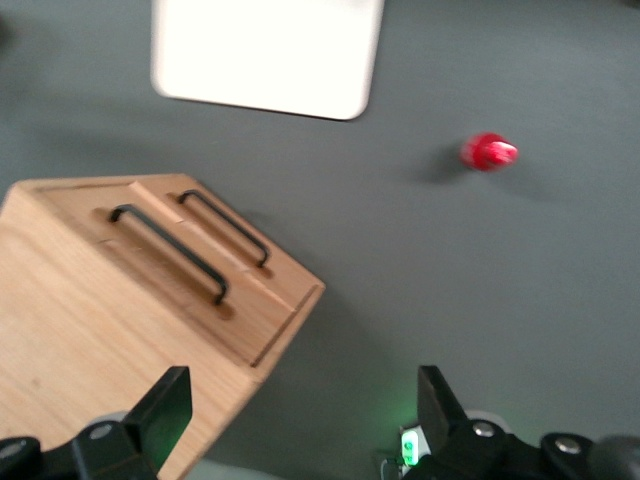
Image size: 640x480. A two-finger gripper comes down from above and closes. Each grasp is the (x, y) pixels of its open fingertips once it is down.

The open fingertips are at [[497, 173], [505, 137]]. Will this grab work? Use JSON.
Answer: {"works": true}

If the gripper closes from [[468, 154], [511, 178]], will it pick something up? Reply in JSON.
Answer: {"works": false, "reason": "slips"}

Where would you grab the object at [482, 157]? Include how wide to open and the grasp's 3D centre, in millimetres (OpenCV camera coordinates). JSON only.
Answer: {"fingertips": [[490, 126], [499, 183]], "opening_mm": 73, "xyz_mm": [218, -108, 490]}

